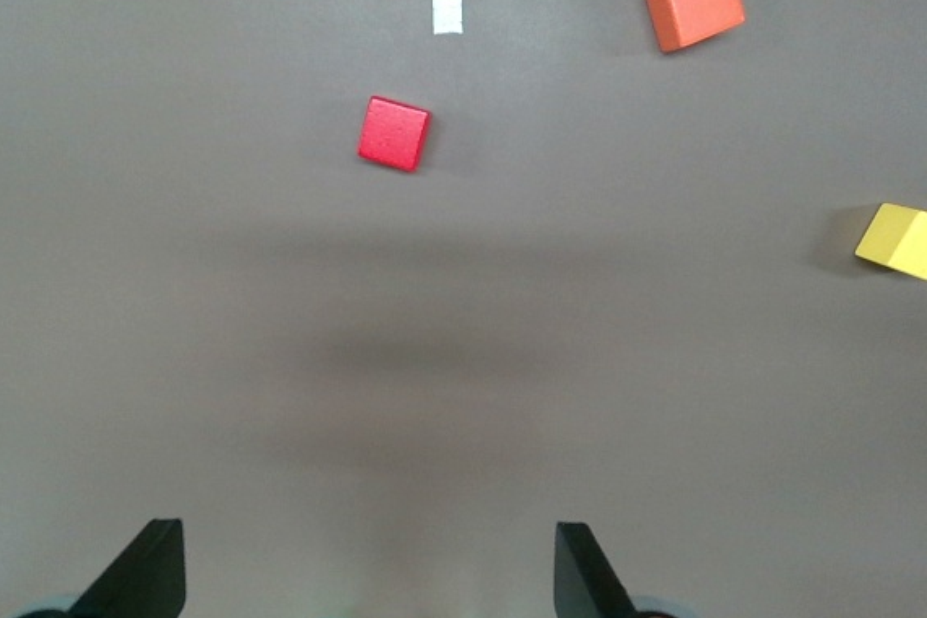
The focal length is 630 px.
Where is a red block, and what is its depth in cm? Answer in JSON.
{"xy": [394, 127], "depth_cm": 51.7}
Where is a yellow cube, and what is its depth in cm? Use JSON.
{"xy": [892, 243], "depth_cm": 51.9}
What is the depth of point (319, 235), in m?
0.58
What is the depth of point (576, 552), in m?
0.13
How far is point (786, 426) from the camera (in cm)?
61.3
